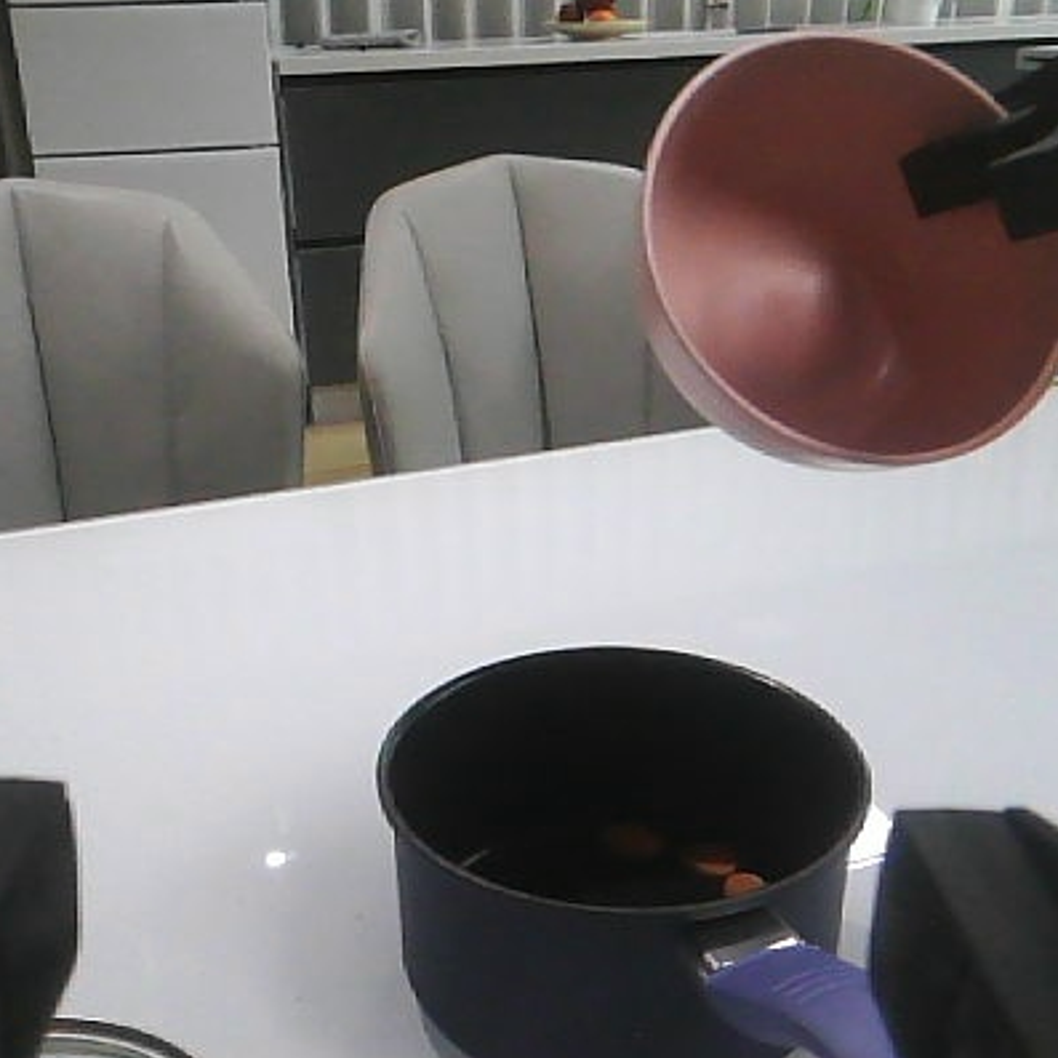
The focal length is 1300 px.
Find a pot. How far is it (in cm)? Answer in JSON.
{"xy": [627, 822], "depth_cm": 54.2}
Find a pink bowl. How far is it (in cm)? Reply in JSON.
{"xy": [835, 326], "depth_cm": 41.6}
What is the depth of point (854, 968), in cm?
35.4
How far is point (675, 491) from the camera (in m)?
0.931
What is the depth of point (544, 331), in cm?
146.3
